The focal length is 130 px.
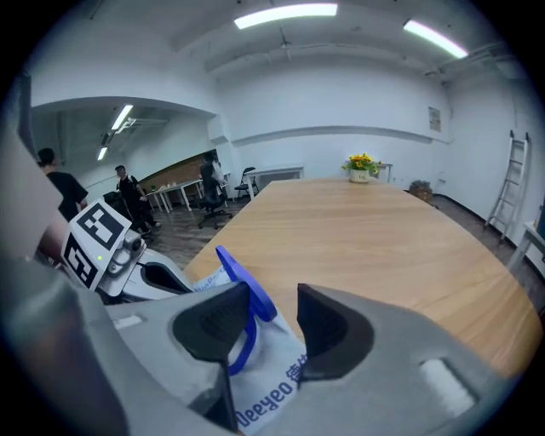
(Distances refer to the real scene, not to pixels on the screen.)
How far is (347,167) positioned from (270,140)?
236.8 cm

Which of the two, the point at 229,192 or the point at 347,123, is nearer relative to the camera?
the point at 347,123

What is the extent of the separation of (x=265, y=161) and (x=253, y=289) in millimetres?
3054

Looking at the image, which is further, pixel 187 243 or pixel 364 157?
pixel 187 243

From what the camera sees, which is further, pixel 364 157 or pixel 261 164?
pixel 261 164

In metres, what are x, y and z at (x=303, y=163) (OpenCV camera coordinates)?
(0.637, -1.234, 2.651)

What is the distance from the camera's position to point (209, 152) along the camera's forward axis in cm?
165.8

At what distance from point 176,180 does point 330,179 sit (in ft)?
14.862

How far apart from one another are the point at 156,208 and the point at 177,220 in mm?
2875

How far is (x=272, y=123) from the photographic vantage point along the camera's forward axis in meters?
2.291

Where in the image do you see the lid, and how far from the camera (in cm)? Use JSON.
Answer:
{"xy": [235, 267], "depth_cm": 10.1}

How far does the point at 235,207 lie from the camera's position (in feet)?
9.210

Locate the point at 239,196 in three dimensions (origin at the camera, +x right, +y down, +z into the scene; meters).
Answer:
(-0.906, -0.594, 3.238)

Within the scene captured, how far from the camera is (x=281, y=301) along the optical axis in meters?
0.159

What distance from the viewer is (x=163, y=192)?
2908 mm

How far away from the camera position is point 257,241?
0.971 feet

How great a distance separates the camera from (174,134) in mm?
2745

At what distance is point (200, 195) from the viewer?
294.6cm
